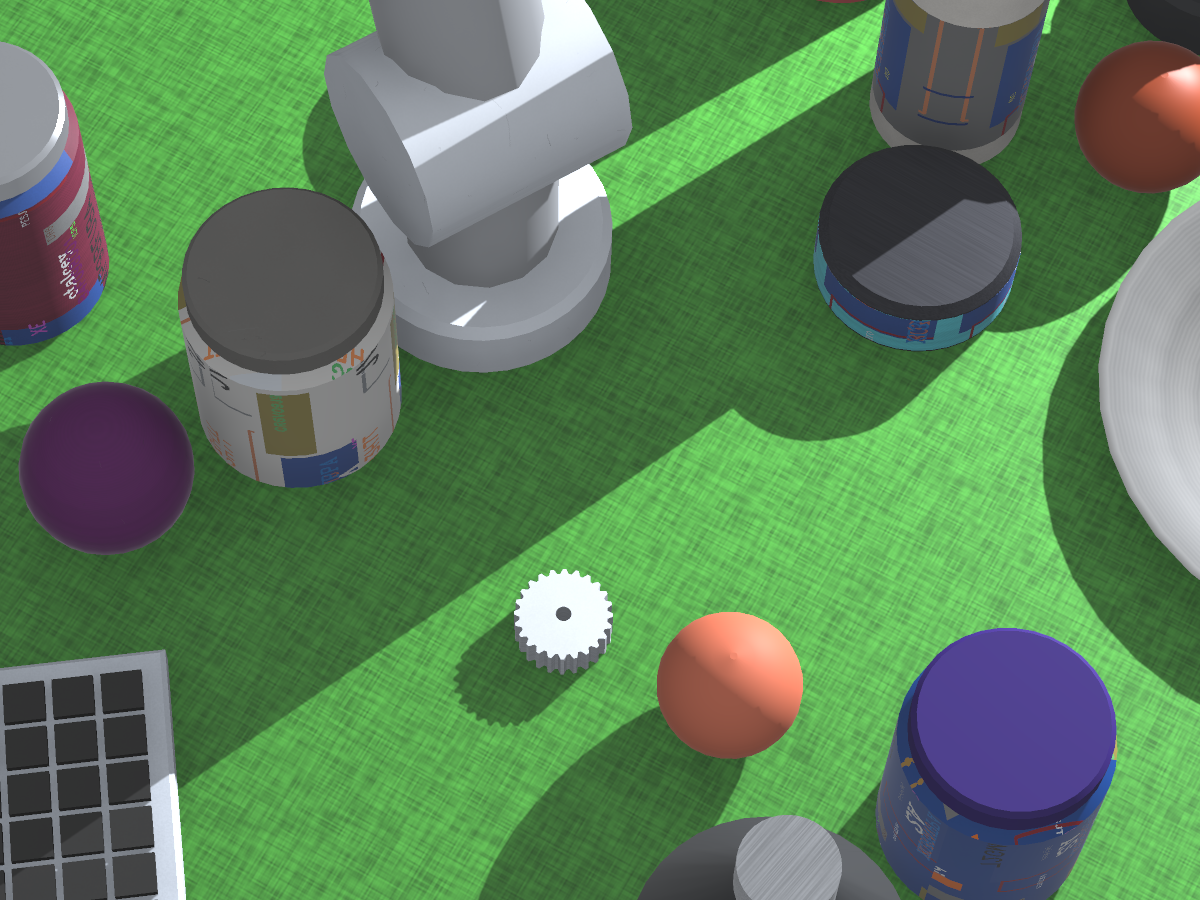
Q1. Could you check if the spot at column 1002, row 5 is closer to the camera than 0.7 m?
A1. no

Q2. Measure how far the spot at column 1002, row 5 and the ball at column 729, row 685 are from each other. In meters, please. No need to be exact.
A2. The Euclidean distance from the spot at column 1002, row 5 to the ball at column 729, row 685 measures 0.3 m.

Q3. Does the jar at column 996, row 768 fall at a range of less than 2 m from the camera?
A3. yes

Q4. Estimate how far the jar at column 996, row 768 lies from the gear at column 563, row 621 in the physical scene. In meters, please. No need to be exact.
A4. The straight-line distance between the gear at column 563, row 621 and the jar at column 996, row 768 is 0.2 m.

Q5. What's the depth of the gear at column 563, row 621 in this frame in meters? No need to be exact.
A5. The distance from the camera to the gear at column 563, row 621 comes out to 1.3 m.

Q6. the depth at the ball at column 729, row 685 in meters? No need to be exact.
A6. From the viewpoint of this photo, the ball at column 729, row 685 is 1.2 m away.

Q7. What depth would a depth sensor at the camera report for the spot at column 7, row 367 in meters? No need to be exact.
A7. The depth of the spot at column 7, row 367 is 1.3 m.

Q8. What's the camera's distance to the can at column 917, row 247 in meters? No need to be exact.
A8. The distance from the camera to the can at column 917, row 247 is 1.3 m.

